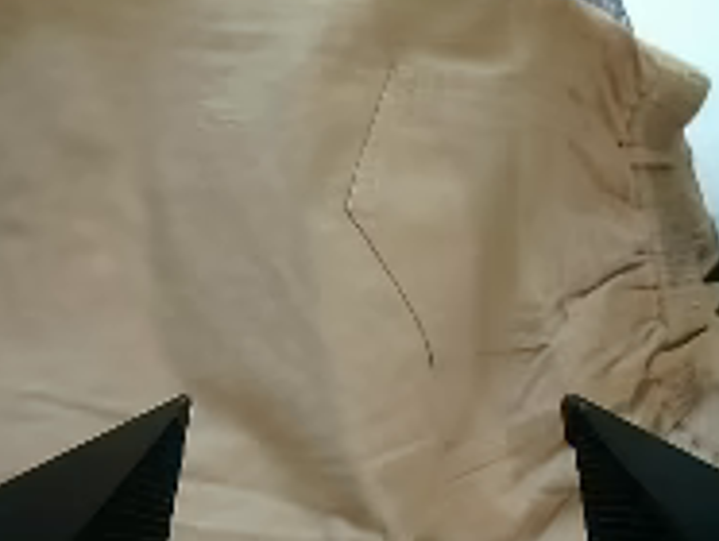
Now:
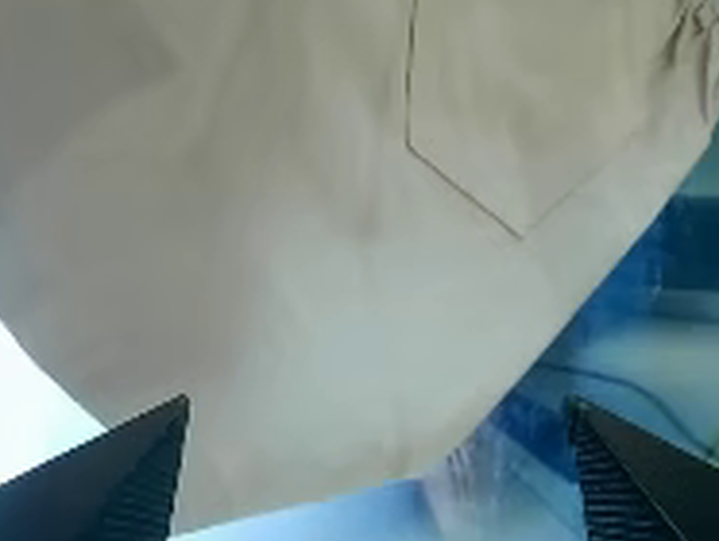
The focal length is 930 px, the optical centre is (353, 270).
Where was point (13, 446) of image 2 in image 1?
out of view
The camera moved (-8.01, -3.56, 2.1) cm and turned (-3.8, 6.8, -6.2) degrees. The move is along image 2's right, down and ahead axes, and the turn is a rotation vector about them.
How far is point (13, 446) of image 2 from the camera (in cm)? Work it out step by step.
Same point in image 1: out of view, so can't triangulate
Depth by eye ≈ 21.9 cm
